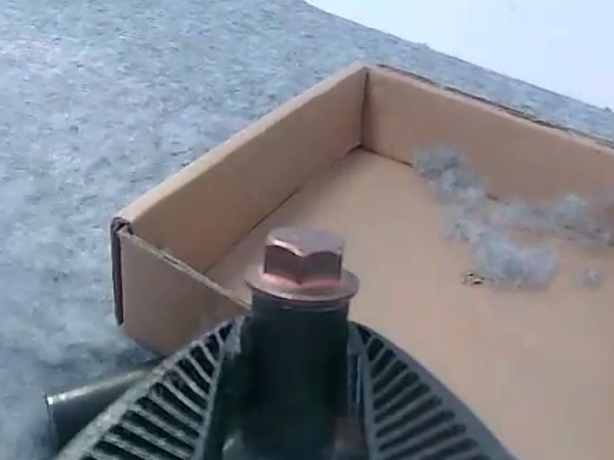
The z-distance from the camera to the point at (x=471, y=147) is 11 inches.
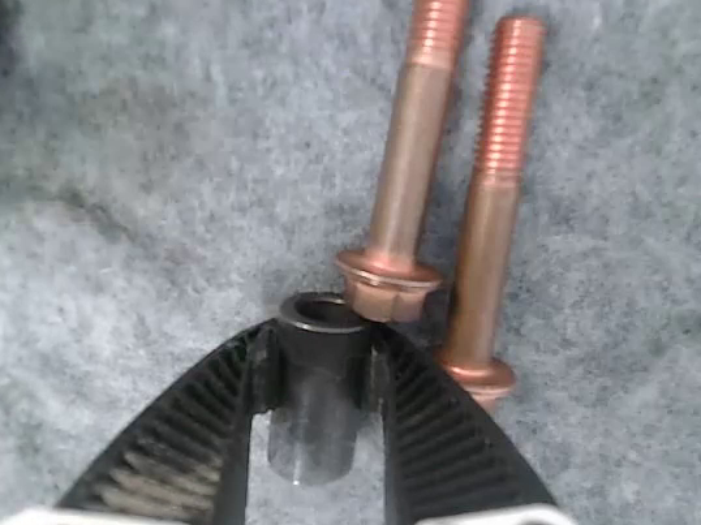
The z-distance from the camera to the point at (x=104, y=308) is 5 inches.
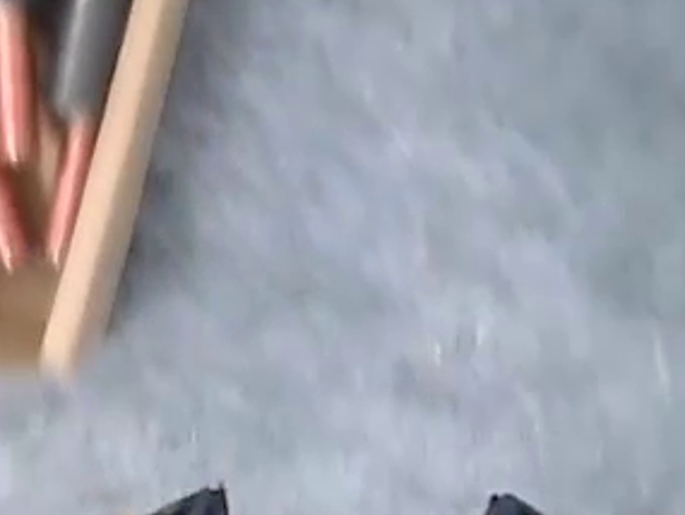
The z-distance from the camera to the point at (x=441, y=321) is 10 inches.
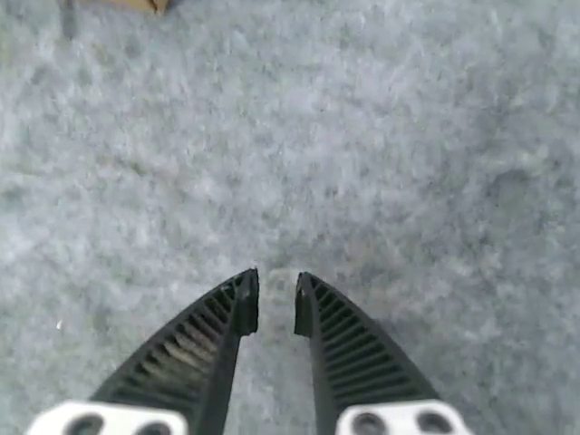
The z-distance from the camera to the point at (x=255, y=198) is 6 inches.
